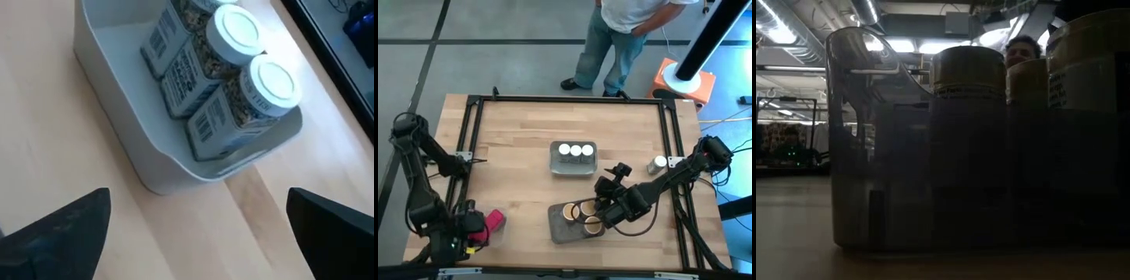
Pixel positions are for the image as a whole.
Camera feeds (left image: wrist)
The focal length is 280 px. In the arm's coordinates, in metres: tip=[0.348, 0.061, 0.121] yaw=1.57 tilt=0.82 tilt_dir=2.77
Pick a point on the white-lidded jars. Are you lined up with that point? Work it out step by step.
White-lidded jars: at (246, 56)
Spot straight below the gripper: (128, 236)
Gap right in the picture ≈ 0.052 m
Gap up in the picture ≈ 0.112 m
Picture right, in the arm's axes = (cos(yaw), sin(yaw)) = (cos(1.57), sin(1.57)) = (0.001, 1.000)
Picture up, in the arm's axes = (-sin(yaw), cos(yaw)) = (-1.000, 0.001)
Move = gap right × picture right + gap up × picture up = 0.052 × (0.001, 1.000) + 0.112 × (-1.000, 0.001) = (-0.112, 0.052) m
New position = tip + move = (0.348, 0.061) + (-0.112, 0.052) = (0.236, 0.113) m
Length of the move = √((-0.112)² + 0.052²) = 0.123 m
Lined up (within 0.02 m)? 0.123 ≥ 0.02, so no
